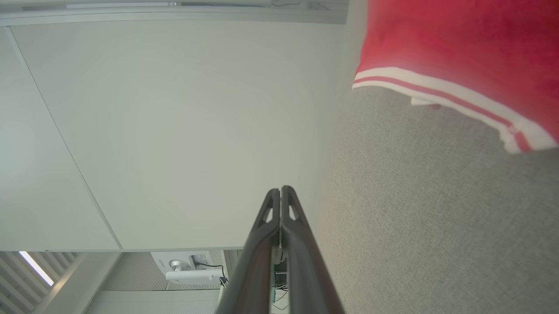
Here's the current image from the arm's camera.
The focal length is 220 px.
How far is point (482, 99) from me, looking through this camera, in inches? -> ~4.3 inches
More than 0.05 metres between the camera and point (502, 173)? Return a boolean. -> True
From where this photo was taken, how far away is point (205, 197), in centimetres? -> ~83.8 centimetres
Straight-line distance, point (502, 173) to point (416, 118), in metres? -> ~0.078 metres
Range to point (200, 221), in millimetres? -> ~889 millimetres
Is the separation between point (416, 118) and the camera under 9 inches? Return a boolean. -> True
